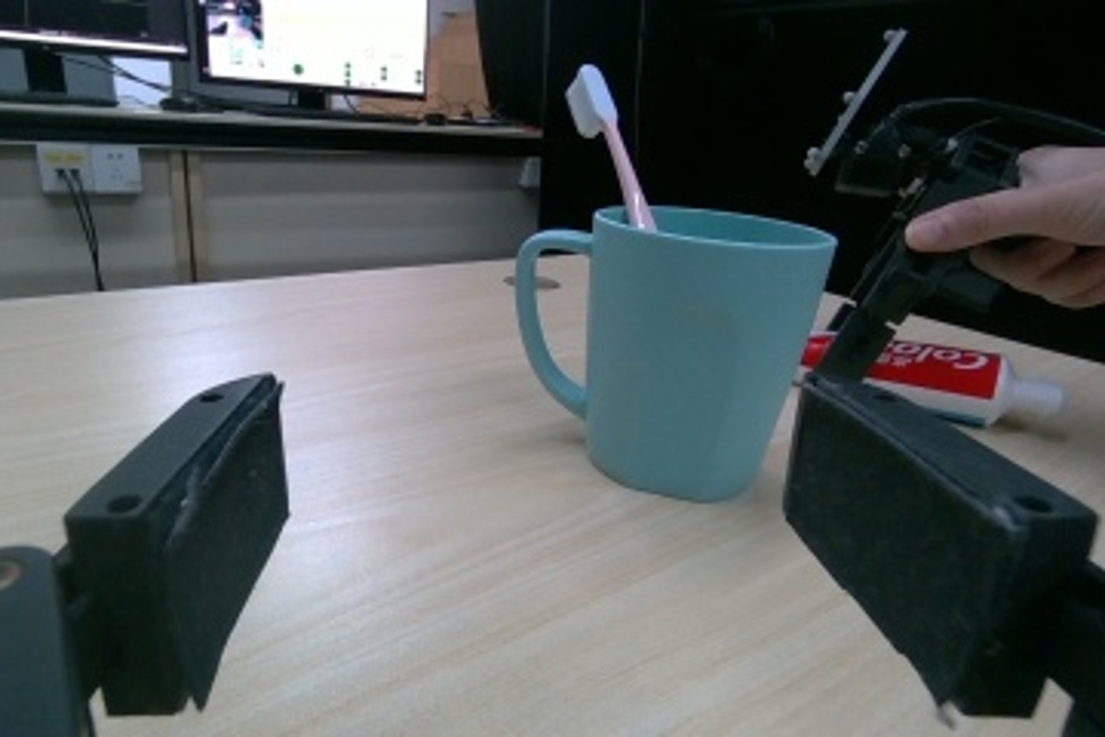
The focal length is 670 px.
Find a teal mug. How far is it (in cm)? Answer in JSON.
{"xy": [701, 354], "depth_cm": 23.0}
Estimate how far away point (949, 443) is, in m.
0.07
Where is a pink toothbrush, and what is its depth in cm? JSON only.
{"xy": [606, 121], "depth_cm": 28.5}
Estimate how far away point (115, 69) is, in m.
1.56
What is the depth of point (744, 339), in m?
0.23
